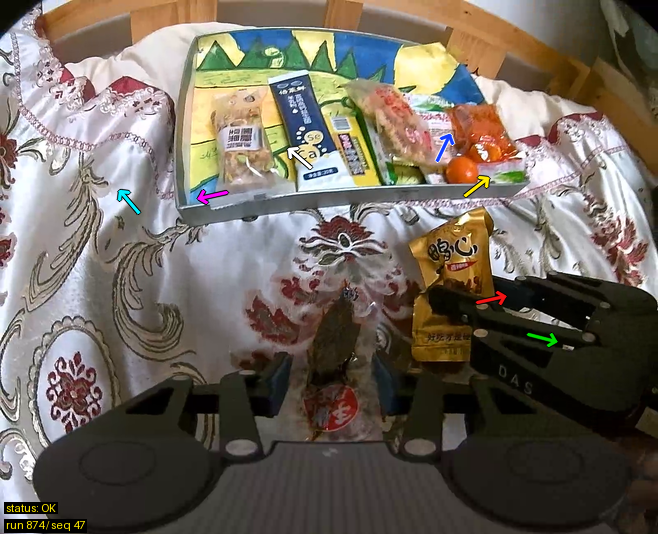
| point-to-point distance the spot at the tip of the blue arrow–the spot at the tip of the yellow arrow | 6.7 cm |
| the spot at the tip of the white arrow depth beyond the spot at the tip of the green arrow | 14.6 cm |
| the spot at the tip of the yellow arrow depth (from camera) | 27.7 cm |
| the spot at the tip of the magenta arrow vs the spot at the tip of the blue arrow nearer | The spot at the tip of the magenta arrow |
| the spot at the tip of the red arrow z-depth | 17.4 cm |
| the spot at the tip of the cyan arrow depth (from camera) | 16.8 cm |
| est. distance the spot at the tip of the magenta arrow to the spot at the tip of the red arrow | 24.1 cm |
